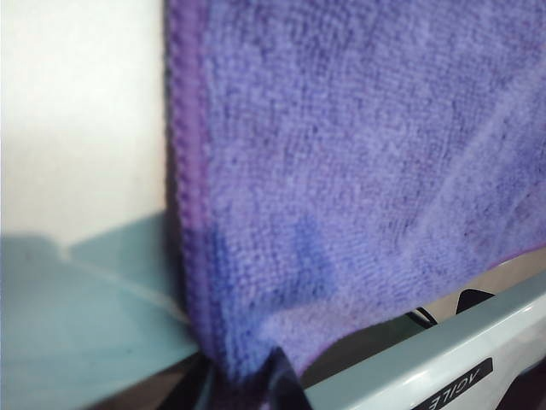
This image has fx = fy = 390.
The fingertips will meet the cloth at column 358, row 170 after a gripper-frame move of 1.1 inches to the right, 1.6 inches up and 1.0 inches forward.
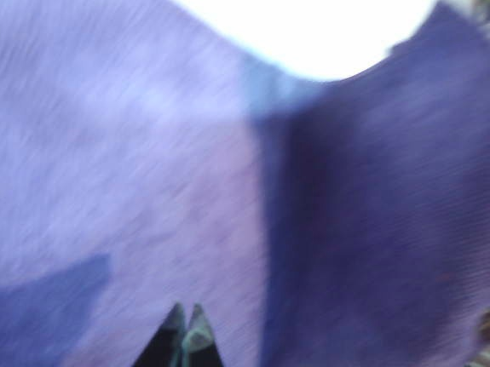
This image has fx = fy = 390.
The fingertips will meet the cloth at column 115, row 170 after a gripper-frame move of 1.2 inches to the left, 0.4 inches up and 2.1 inches forward.
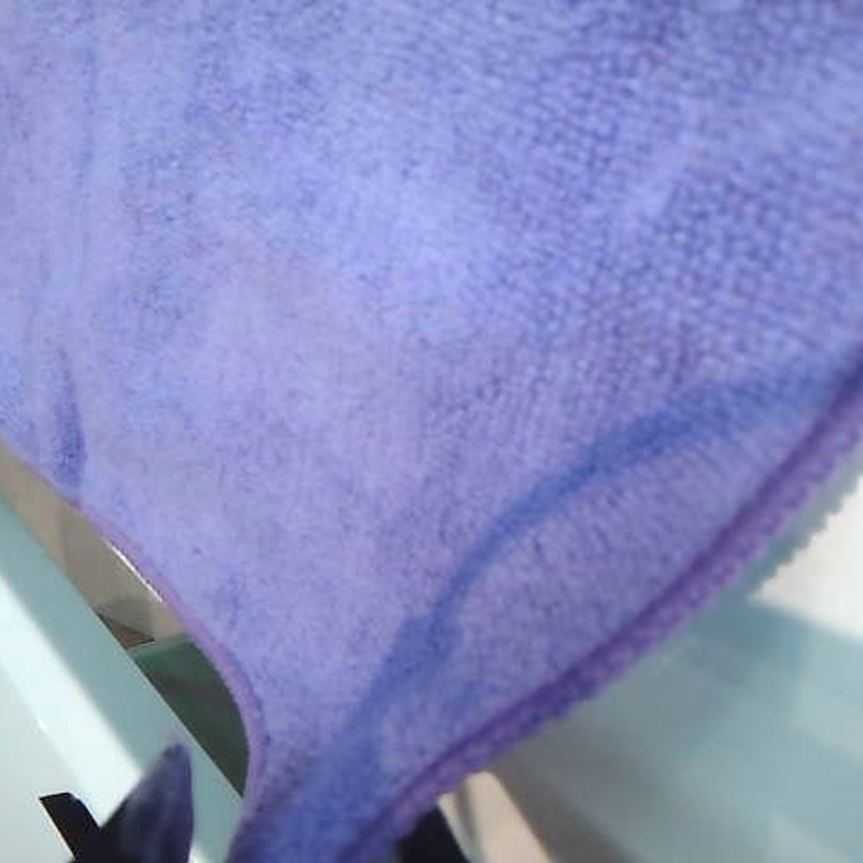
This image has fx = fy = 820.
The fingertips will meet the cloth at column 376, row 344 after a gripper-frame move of 0.4 inches to the right, 1.2 inches up and 1.8 inches forward.
